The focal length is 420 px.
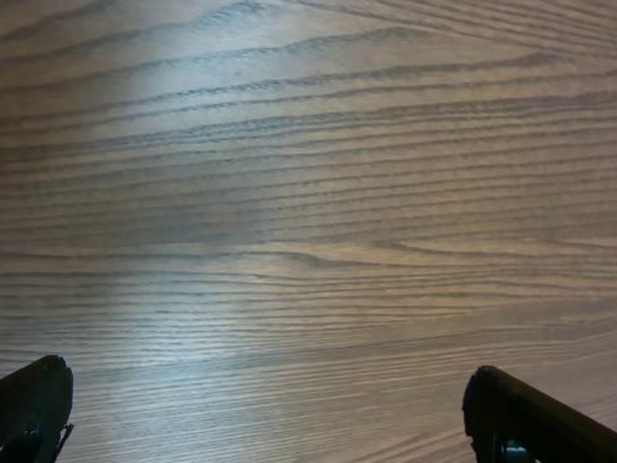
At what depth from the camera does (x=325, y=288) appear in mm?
258

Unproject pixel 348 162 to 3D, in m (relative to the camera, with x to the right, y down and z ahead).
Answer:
(0.022, -0.038, 0.235)

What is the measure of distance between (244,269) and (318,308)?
0.185ft

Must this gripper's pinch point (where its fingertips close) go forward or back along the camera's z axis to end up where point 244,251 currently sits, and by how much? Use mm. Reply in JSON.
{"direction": "forward", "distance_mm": 134}

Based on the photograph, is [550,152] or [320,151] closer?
[320,151]

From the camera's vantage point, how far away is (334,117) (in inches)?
8.81

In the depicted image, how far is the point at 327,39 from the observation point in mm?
209

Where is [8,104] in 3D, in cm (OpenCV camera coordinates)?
(-12.7, -5.4, 16.5)

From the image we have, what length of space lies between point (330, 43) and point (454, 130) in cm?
9.4

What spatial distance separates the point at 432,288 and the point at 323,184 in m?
0.115

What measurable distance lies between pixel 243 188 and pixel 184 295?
0.067 m

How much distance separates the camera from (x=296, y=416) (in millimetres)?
283

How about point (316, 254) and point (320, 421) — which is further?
point (320, 421)

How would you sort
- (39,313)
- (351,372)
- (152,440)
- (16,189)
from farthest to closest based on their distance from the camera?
(351,372), (152,440), (39,313), (16,189)

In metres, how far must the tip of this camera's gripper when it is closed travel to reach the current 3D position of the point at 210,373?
0.167

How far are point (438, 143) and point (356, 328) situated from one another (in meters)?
0.126

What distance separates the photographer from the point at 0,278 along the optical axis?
0.604 feet

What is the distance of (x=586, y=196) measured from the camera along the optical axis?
318 mm

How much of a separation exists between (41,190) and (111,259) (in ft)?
0.148

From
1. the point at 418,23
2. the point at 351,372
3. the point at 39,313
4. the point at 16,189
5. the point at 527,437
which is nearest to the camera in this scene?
the point at 527,437

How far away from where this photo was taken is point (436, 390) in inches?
12.91

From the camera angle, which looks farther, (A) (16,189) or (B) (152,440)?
(B) (152,440)

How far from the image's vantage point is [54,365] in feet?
0.276

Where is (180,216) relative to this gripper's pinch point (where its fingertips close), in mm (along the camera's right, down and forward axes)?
(-56, -42, 114)

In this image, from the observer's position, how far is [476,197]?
0.279 meters

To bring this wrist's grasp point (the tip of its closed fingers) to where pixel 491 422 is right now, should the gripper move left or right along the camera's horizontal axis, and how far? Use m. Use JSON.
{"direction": "right", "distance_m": 0.047}

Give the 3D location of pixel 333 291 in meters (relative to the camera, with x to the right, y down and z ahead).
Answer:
(0.015, 0.037, 0.260)
